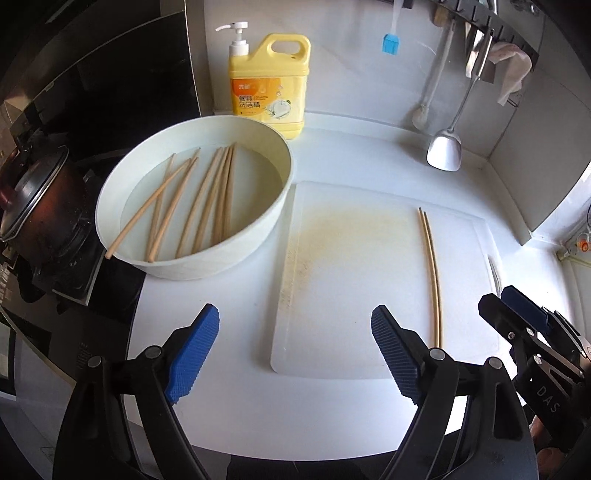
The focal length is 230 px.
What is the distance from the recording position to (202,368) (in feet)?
0.685

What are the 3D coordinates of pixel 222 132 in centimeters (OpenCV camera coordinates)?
(-13.1, -20.3, 35.2)

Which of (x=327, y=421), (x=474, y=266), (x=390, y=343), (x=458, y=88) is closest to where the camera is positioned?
(x=390, y=343)

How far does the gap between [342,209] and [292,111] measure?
0.212 m

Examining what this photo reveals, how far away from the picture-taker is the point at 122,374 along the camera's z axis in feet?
0.188

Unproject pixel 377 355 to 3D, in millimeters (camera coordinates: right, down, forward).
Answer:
(90, 120, 218)

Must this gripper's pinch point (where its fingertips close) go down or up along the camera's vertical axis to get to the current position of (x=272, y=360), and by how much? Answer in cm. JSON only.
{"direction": "down", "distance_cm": 8.4}

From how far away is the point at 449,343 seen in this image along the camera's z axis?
0.222 metres

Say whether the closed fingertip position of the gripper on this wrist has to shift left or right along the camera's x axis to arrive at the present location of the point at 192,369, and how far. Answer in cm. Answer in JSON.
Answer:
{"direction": "left", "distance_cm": 4.1}

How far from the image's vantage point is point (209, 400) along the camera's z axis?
0.190 m

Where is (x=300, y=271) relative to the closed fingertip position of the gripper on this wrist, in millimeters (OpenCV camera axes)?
(6, -6, 137)

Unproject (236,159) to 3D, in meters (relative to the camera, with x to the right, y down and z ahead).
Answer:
(-0.097, -0.144, 0.348)

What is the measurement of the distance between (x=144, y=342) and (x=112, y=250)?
119 millimetres

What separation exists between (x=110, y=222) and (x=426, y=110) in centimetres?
63.1

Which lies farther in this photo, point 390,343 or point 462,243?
point 462,243

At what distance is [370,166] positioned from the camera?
0.397 meters

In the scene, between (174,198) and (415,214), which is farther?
(415,214)

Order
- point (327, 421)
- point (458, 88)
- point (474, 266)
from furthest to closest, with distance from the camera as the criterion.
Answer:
point (458, 88), point (474, 266), point (327, 421)

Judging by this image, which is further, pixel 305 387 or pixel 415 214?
pixel 415 214

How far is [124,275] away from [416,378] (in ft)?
1.147

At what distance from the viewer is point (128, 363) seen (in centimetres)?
6.1

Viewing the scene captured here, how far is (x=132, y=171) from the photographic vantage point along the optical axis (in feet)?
0.975

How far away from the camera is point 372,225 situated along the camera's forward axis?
0.309 m

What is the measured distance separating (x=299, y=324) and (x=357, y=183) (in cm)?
25.3

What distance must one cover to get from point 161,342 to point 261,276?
0.494 feet

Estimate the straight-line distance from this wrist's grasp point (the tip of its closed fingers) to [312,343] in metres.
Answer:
0.117

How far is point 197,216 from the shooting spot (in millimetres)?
286
